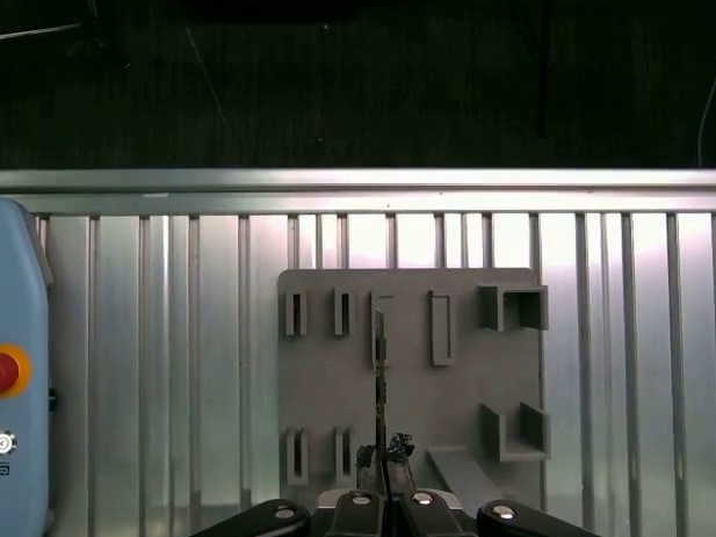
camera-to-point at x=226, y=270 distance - 36.2 centimeters
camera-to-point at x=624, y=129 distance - 120.3 centimeters
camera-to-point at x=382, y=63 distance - 117.5 centimeters
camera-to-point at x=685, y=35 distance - 123.6 centimeters
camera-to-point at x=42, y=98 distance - 112.8 centimeters
